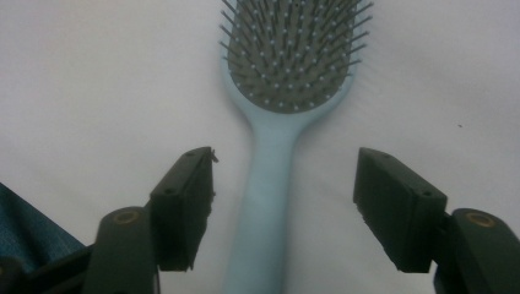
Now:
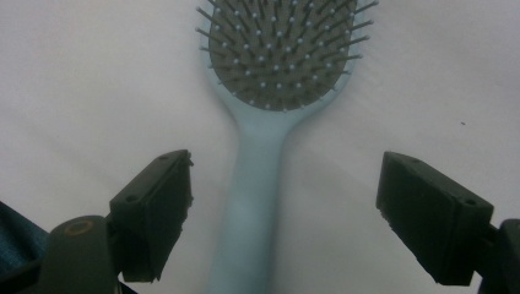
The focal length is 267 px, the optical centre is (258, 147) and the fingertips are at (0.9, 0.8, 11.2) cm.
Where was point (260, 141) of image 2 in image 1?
[273, 142]
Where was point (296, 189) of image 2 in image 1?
[306, 190]
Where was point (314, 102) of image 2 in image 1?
[321, 105]
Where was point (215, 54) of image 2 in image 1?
[232, 63]
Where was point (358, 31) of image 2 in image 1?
[357, 42]
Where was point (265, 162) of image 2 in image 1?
[278, 161]
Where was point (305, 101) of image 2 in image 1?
[314, 103]
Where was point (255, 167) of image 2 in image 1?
[269, 166]
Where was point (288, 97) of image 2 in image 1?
[298, 100]
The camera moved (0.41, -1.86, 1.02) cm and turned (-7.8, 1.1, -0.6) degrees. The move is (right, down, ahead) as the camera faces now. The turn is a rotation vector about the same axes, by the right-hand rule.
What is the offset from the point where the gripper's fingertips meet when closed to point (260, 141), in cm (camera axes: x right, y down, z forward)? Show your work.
Same point in image 1: (273, 142)
Lens distortion: small
Without the rotation = (273, 142) rotated by (7.8, -1.1, 0.6) degrees = (268, 105)
Shift in y = 105 - 141 = -36 px
Pixels from centre = 105 - 147 = -42 px
Depth = (focal length × move down - pixels from centre × move ahead) / shift = (267 × (-1.86) - (-42) × 1.02) / (-36) = (-496.62 - (-42.84)) / (-36) = -453.78 / (-36) = 12.6 cm
Right of the camera = (x - centre x) × depth / focal length = (260 - 258) × 12.6 / 267 = 0.1 cm
Down from the camera = (y - centre y) × depth / focal length = (141 - 147) × 12.6 / 267 = -0.3 cm
From the fingertips = (right, down, depth) - fingertips = (0.1, -0.3, 12.6) - (0.9, 0.8, 11.2) = (-0.8, -1.1, 1.4) cm
Would the fingertips close on that exact spot? no
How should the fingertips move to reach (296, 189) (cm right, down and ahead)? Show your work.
Same point in image 1: (306, 190)
Lens distortion: small
Without the rotation = (306, 190) rotated by (7.8, -1.1, 0.6) degrees = (300, 154)
Shift in y = 154 - 189 = -35 px
Pixels from centre = 154 - 147 = 7 px
Depth = (focal length × move down - pixels from centre × move ahead) / shift = (267 × (-1.86) - 7 × 1.02) / (-35) = (-496.62 - 7.14) / (-35) = -503.76 / (-35) = 14.4 cm
Right of the camera = (x - centre x) × depth / focal length = (296 - 258) × 14.4 / 267 = 2.0 cm
Down from the camera = (y - centre y) × depth / focal length = (189 - 147) × 14.4 / 267 = 2.3 cm
From the fingertips = (right, down, depth) - fingertips = (2.0, 2.3, 14.4) - (0.9, 0.8, 11.2) = (1.1, 1.5, 3.2) cm
Would the fingertips close on that exact spot? no
